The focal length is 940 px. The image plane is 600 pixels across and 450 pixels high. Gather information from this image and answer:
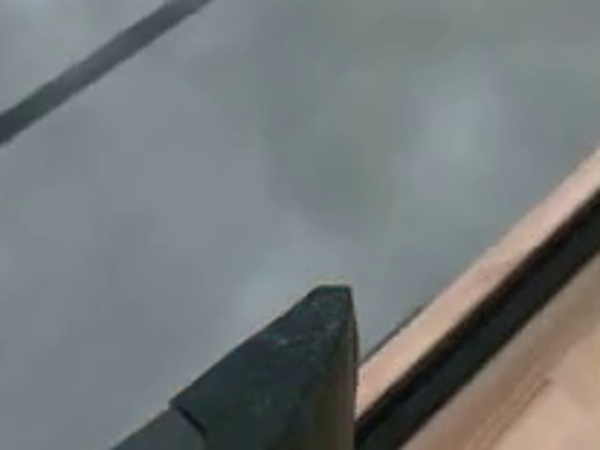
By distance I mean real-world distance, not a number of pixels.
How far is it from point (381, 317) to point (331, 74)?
0.546 metres

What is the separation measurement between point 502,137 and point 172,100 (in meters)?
0.647

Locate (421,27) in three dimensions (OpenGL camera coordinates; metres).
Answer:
(0.244, 0.391, -1.829)

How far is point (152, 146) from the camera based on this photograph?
5.862 ft

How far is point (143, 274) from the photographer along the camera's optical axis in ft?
5.320

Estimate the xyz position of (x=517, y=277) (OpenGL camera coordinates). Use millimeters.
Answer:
(112, -27, -476)

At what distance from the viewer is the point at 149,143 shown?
1793mm

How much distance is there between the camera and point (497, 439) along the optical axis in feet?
1.441

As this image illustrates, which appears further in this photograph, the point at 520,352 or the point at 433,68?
the point at 433,68

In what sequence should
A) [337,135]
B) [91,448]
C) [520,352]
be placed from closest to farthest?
[520,352], [91,448], [337,135]

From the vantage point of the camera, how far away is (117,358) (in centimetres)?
153.9

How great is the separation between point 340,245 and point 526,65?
1.654 ft

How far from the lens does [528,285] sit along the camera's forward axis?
0.472 m

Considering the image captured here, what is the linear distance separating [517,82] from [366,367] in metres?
1.322

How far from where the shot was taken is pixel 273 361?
8.5cm

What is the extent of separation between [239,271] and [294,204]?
0.154 meters

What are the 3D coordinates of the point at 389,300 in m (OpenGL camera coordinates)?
(0.146, -0.118, -1.494)

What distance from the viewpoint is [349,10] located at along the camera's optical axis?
74.70 inches

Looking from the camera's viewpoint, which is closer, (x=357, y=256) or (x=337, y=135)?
(x=357, y=256)

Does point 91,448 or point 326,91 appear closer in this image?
point 91,448

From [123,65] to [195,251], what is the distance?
20.02 inches

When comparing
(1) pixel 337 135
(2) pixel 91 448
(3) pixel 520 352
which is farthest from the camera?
(1) pixel 337 135

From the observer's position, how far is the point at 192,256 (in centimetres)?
162.5
